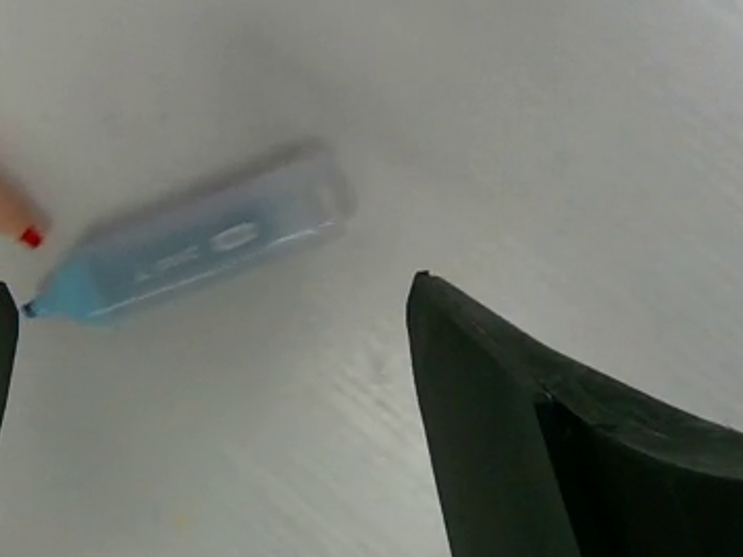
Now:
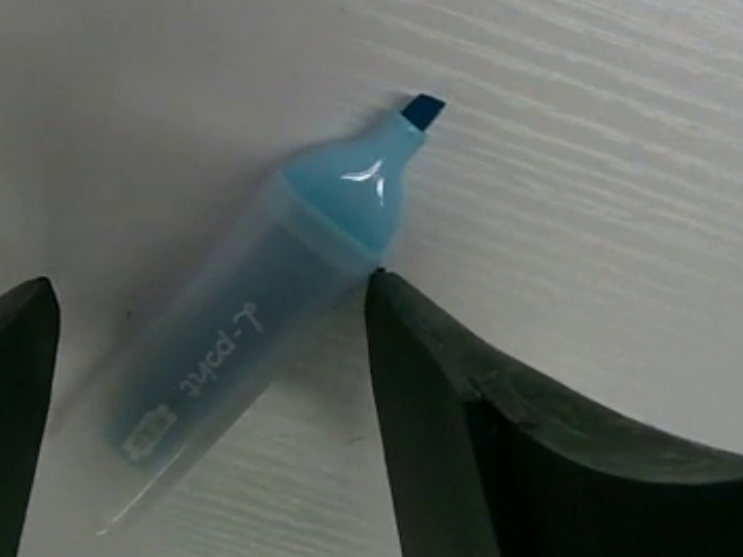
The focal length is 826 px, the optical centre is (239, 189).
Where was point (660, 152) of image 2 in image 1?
out of view
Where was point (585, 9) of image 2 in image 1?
out of view
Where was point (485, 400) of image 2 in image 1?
on the gripper
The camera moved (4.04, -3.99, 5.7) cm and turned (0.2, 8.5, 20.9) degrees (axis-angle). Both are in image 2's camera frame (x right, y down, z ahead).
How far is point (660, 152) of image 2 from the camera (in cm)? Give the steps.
Match in image 1: out of view, so can't triangulate
Depth by eye ≈ 13.9 cm
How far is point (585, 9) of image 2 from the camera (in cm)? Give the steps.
Match in image 1: out of view, so can't triangulate
Depth by eye ≈ 13.4 cm
